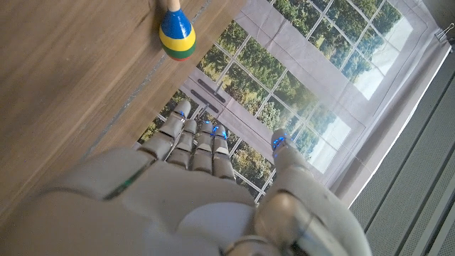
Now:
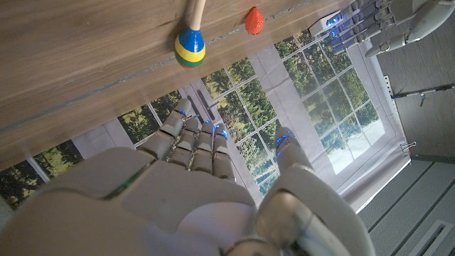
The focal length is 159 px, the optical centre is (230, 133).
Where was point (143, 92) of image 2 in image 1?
[150, 106]
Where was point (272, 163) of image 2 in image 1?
[298, 119]
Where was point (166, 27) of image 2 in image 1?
[145, 24]
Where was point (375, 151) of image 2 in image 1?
[406, 55]
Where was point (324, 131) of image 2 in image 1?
[342, 61]
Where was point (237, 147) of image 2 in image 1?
[257, 118]
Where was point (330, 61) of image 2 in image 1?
out of view
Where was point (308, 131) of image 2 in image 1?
[324, 69]
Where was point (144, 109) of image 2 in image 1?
[157, 122]
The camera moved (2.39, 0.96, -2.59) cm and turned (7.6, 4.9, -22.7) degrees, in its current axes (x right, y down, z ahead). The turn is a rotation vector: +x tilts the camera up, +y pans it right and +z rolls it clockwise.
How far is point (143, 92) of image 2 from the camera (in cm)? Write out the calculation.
Match in image 1: (150, 106)
Lens distortion: small
Without the rotation = (150, 106) rotated by (-7.6, -4.9, 22.7) degrees = (148, 94)
Shift in x = 148 - 143 = 5 px, too small to triangulate
Estimated depth ≈ 46.3 cm
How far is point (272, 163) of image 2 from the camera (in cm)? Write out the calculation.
Match in image 1: (298, 119)
Lens distortion: small
Without the rotation = (298, 119) rotated by (-7.6, -4.9, 22.7) degrees = (279, 164)
Shift in x = 279 - 272 = 7 px, too small to triangulate
Estimated depth ≈ 72.1 cm
